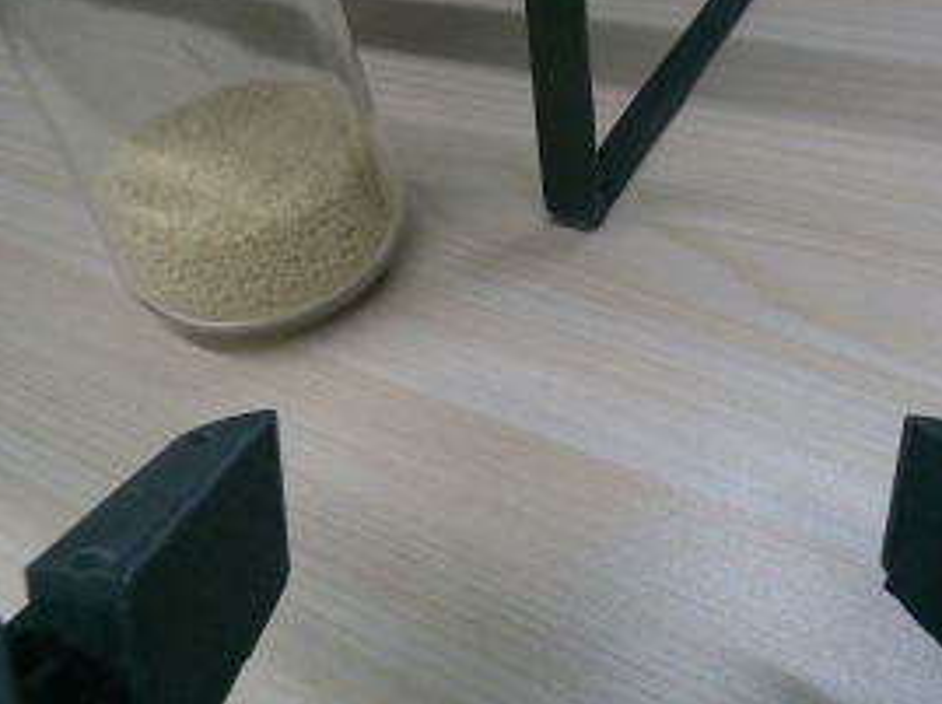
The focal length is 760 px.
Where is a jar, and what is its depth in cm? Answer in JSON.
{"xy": [190, 75], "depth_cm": 9.7}
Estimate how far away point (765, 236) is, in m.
0.134
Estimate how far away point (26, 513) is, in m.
0.110
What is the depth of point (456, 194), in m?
0.152
